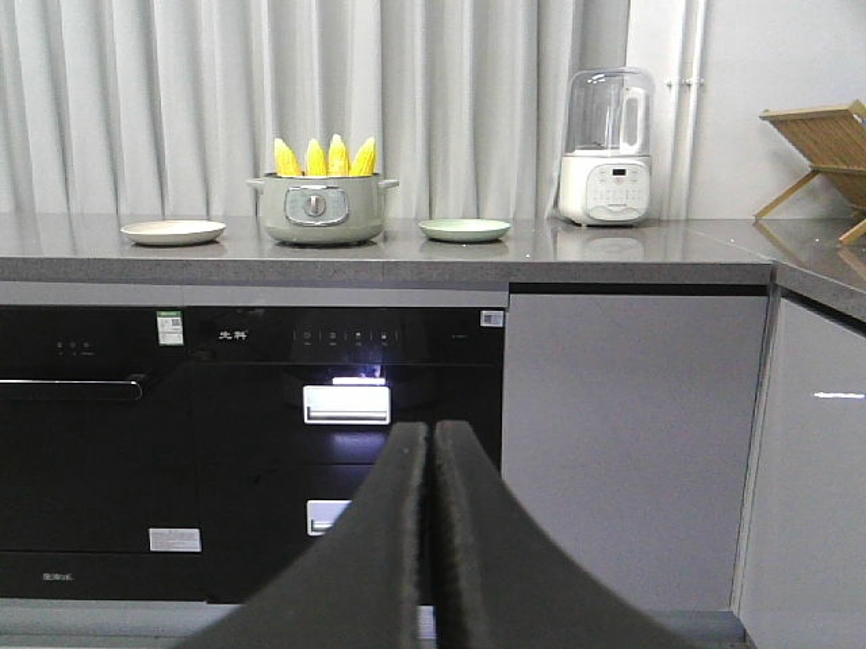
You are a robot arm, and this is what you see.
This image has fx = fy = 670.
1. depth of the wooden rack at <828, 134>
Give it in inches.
57.6 in
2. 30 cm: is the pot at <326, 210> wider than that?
no
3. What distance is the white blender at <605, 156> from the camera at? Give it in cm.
157.2 cm
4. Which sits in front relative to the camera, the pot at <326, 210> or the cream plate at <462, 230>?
the pot
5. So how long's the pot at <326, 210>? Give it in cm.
24.2 cm
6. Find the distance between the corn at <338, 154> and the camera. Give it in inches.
56.5 in
